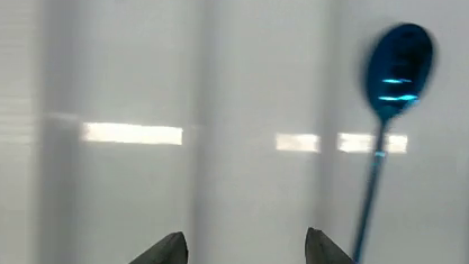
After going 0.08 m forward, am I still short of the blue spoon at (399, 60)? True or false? true
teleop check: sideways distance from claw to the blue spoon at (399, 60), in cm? Looks like 8.0 cm right.
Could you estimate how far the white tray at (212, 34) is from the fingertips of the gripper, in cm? Around 15.2 cm, I'd say.
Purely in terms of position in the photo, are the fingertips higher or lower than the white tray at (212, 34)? The fingertips are lower in the photo.
